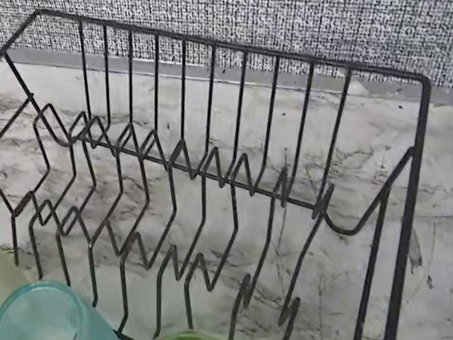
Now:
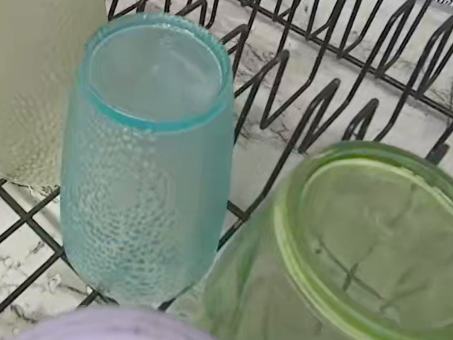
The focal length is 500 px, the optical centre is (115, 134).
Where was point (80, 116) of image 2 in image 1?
out of view
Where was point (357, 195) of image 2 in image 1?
out of view
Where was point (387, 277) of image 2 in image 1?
out of view
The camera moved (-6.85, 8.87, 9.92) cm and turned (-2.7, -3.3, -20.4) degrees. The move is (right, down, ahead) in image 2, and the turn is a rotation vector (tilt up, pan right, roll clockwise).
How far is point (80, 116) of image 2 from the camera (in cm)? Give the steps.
Match in image 1: out of view, so can't triangulate
Depth by eye ≈ 17.2 cm
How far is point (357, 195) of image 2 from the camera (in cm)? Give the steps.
Match in image 1: out of view, so can't triangulate
Depth by eye ≈ 15.1 cm
